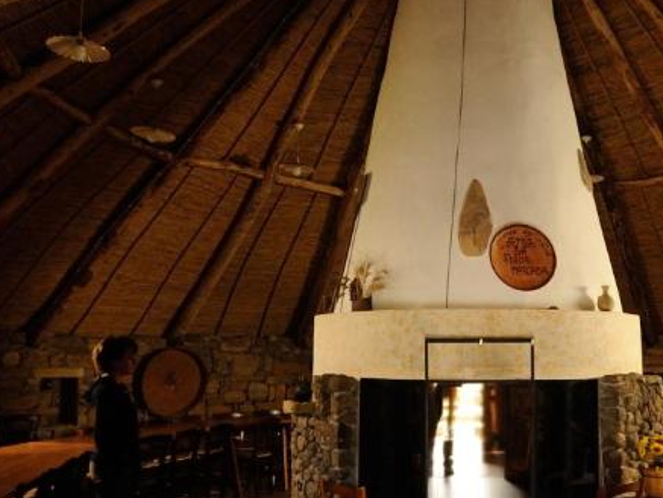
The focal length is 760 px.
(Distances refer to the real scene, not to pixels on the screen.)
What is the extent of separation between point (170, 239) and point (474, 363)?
5.55 meters

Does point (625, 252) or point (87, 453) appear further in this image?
point (625, 252)

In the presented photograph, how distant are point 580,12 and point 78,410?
312 inches

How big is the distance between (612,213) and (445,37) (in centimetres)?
494

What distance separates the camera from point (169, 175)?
9.09 m

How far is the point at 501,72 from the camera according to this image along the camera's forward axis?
6.26 m

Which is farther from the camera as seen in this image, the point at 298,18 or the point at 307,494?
the point at 298,18

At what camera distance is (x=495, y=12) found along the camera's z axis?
649 cm

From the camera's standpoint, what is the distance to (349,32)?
8504 millimetres

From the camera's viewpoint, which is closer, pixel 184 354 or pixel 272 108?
pixel 272 108

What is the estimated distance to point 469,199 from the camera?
586cm

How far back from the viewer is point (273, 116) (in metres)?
9.20

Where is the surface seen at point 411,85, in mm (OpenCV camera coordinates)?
(723, -1408, 6583)

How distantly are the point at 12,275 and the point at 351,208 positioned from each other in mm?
4040

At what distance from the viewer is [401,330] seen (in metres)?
5.67

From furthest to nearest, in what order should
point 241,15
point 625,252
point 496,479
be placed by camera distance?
point 625,252
point 241,15
point 496,479

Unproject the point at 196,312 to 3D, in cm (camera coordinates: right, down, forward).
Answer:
(-177, 87, 1093)

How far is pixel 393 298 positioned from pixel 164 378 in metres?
5.84

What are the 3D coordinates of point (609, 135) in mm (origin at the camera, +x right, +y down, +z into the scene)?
(3538, -1443, 9235)

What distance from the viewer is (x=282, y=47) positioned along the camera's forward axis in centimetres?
817

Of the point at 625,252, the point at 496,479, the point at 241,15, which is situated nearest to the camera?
the point at 496,479

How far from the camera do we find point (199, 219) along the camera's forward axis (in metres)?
10.0

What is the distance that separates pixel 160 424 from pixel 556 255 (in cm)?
671
